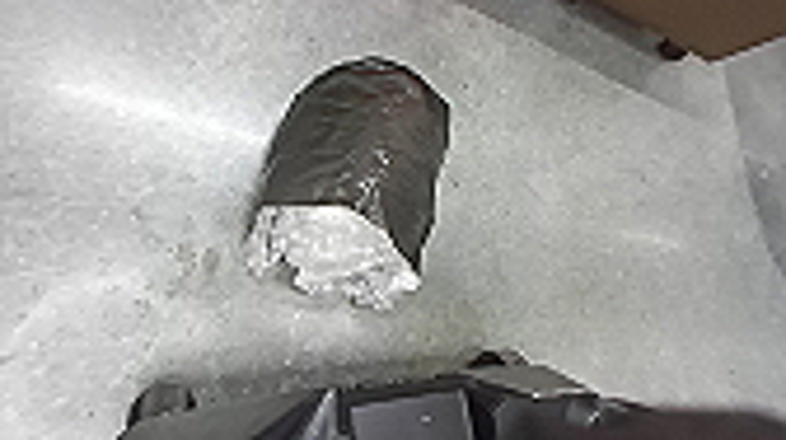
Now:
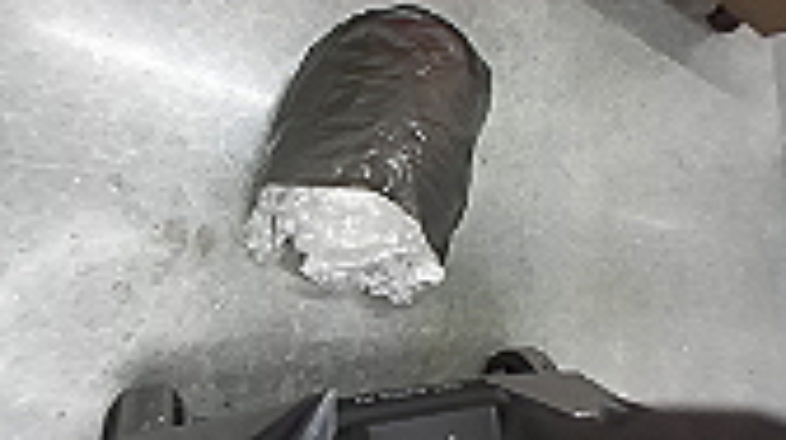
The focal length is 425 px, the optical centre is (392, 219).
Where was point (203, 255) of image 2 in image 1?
[210, 273]
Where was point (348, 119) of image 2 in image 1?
[326, 151]
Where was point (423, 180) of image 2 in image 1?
[390, 198]
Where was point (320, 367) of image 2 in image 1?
[315, 371]
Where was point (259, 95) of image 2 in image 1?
[255, 137]
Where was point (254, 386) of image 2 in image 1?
[257, 388]
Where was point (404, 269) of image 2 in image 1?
[384, 279]
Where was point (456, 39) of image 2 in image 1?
[414, 82]
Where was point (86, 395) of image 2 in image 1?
[111, 397]
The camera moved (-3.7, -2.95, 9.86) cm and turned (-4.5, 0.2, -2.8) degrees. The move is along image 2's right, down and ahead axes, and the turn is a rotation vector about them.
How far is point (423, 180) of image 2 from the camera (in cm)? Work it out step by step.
Match in image 1: (390, 198)
Lens distortion: small
With the camera's turn undone = (390, 198) rotated by (4.5, -0.2, 2.8) degrees = (390, 164)
Shift in x = 390 - 423 = -33 px
Pixels from centre = 390 - 392 = -2 px
Depth = (focal length × move right - pixels from centre × move ahead) / shift = (425 × (-3.7) - (-2) × 9.86) / (-33) = (-1572.5 - (-19.72)) / (-33) = -1552.78 / (-33) = 47.1 cm
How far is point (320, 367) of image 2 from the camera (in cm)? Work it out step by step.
Match in image 1: (315, 371)
Lens distortion: small
With the camera's turn undone = (315, 371) rotated by (4.5, -0.2, 2.8) degrees = (309, 331)
Shift in y = 331 - 367 = -36 px
Pixels from centre = 331 - 219 = 112 px
Depth = (focal length × move down - pixels from centre × move ahead) / shift = (425 × (-2.95) - 112 × 9.86) / (-36) = (-1253.75 - 1104.32) / (-36) = -2358.07 / (-36) = 65.5 cm
